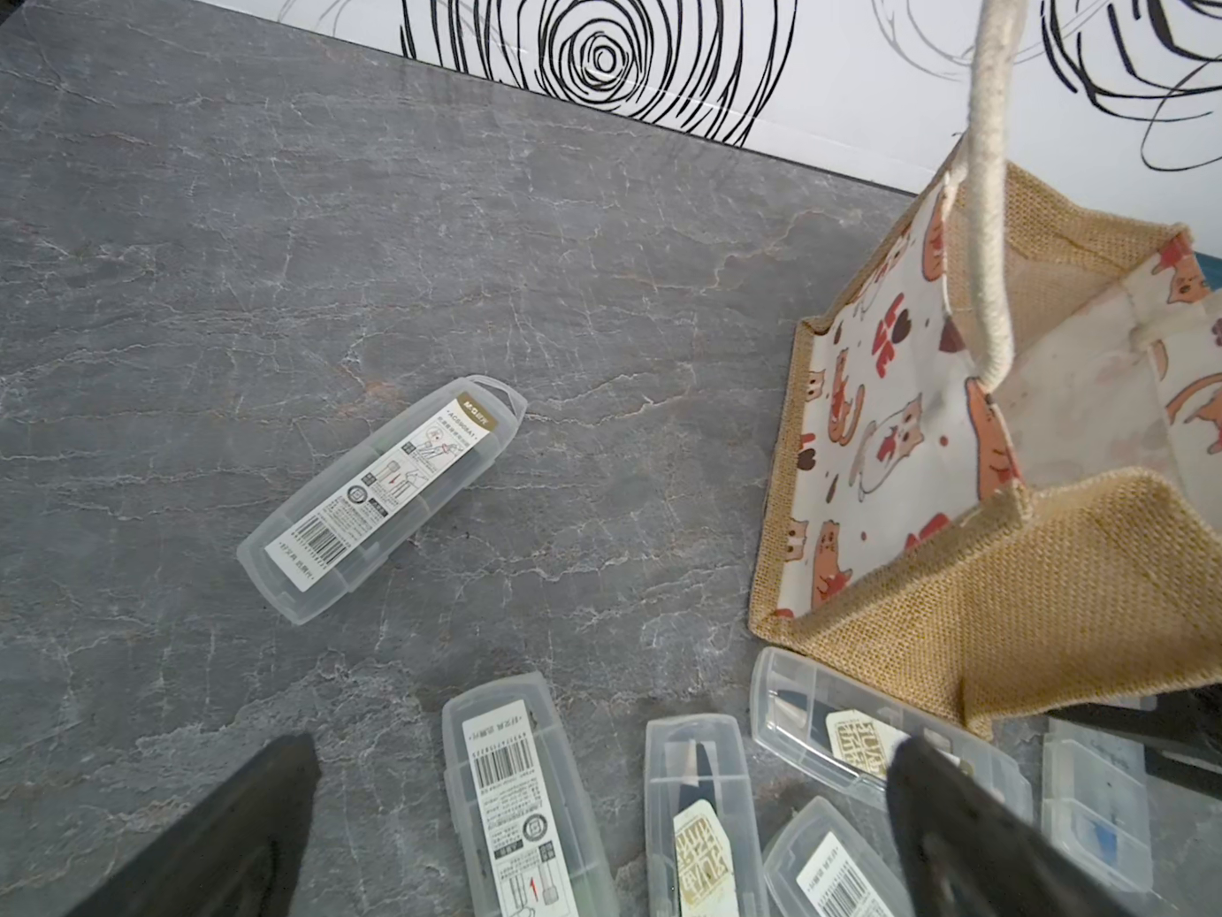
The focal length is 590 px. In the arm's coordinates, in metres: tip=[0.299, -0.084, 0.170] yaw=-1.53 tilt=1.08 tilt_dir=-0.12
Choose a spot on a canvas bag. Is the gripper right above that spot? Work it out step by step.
Canvas bag: pixel (1004, 577)
Going straight down, the gripper lands at: (489, 804)
Offset right in the picture: about 0.204 m
Offset up in the picture: about 0.077 m
Picture right, in the arm's axes = (cos(yaw), sin(yaw)) = (cos(-1.53), sin(-1.53)) = (0.041, -0.999)
Picture up, in the arm's axes = (-sin(yaw), cos(yaw)) = (0.999, 0.041)
Move = offset right * picture right + offset up * picture up = 0.204 * (0.041, -0.999) + 0.077 * (0.999, 0.041) = (0.085, -0.201) m
New position = tip + move = (0.299, -0.084) + (0.085, -0.201) = (0.384, -0.285) m
Length of the move = sqrt(0.085^2 + (-0.201)^2) = 0.218 m
Lined up (within 0.02 m)? 0.218 >= 0.02, so no
